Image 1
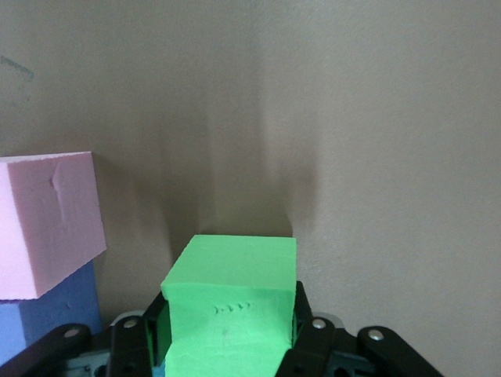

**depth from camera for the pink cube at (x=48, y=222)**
around 14.5 centimeters

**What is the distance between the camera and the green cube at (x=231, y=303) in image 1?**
around 12.8 centimeters

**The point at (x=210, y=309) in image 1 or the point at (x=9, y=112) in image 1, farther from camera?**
the point at (x=9, y=112) in image 1

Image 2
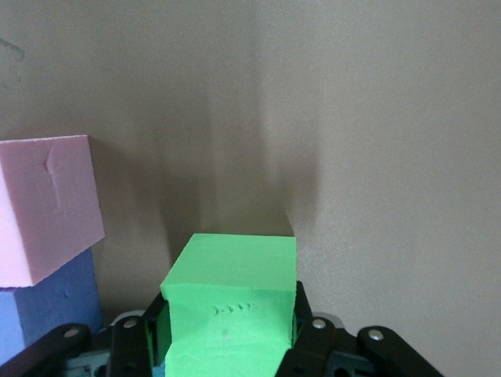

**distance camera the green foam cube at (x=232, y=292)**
around 12.7 centimeters

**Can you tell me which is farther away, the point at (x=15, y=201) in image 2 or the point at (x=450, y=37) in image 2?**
the point at (x=450, y=37) in image 2

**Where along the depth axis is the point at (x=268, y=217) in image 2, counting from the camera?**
around 18.1 centimeters

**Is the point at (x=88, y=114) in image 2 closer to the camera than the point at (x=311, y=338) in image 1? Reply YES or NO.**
NO

